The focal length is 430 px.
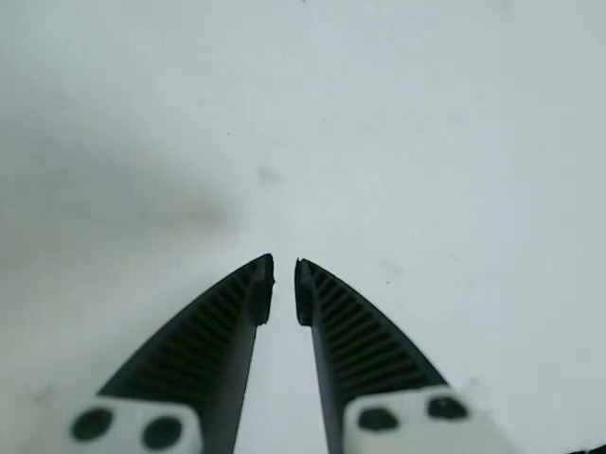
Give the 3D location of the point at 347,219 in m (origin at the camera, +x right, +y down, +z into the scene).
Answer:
(0.014, -0.003, 0.169)

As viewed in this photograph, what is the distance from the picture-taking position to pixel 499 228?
0.195 meters

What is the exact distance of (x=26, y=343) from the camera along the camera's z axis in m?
0.140

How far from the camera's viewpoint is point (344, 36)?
15.2cm

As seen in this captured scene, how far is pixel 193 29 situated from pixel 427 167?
0.101m

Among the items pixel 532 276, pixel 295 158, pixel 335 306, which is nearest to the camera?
pixel 335 306

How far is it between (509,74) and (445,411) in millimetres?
153

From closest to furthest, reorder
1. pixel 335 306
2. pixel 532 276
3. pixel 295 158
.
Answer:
pixel 335 306 → pixel 295 158 → pixel 532 276

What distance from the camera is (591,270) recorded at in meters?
0.223

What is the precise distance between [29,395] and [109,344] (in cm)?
3.0

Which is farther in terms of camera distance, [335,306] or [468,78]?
[468,78]

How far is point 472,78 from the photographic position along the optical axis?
173 mm

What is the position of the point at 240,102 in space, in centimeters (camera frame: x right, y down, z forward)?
(-2.4, -4.2, 14.5)

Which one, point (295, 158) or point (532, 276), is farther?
point (532, 276)

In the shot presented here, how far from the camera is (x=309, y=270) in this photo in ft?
0.429

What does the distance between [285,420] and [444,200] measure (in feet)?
0.376

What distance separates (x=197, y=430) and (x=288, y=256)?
0.310ft

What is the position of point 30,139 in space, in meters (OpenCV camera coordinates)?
(-0.083, -0.026, 0.127)

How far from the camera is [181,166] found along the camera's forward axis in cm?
14.3

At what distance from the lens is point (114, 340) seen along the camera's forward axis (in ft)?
0.488

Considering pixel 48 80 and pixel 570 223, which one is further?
pixel 570 223

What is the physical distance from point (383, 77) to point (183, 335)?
0.116m

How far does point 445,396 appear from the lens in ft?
0.263
